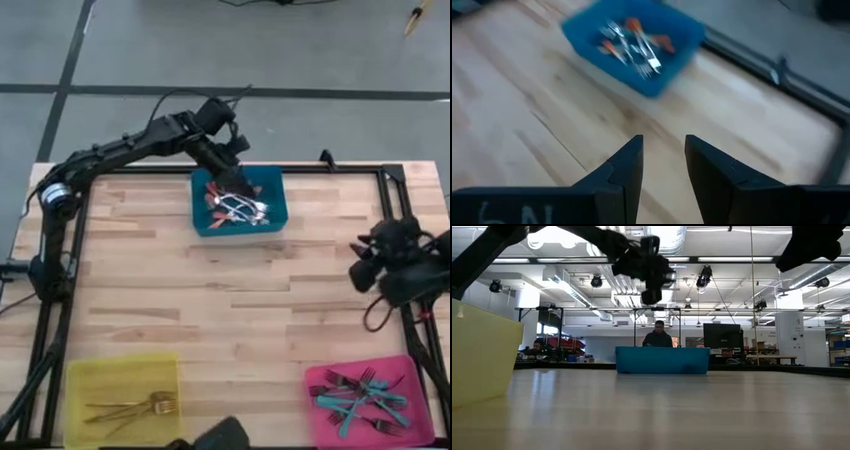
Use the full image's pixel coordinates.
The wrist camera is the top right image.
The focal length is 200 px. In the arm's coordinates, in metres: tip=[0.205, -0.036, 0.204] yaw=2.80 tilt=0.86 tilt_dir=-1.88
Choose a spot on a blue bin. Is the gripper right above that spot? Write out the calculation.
Blue bin: pixel (688, 31)
Spot straight below the gripper: (663, 194)
Offset right in the image: about 0.063 m
Offset up in the image: about 0.326 m
Image right, in the arm's axes = (cos(yaw), sin(yaw)) = (cos(2.80), sin(2.80)) = (-0.942, 0.335)
Image up, in the arm's axes = (-sin(yaw), cos(yaw)) = (-0.335, -0.942)
Move = offset right * image right + offset up * image up = 0.063 * (-0.942, 0.335) + 0.326 * (-0.335, -0.942) = (-0.169, -0.286) m
Goal = tip + move = (0.205, -0.036) + (-0.169, -0.286) = (0.036, -0.322) m
Distance to move = sqrt((-0.169)^2 + (-0.286)^2) = 0.332 m
Lined up (within 0.02 m)? 0.332 >= 0.02, so no
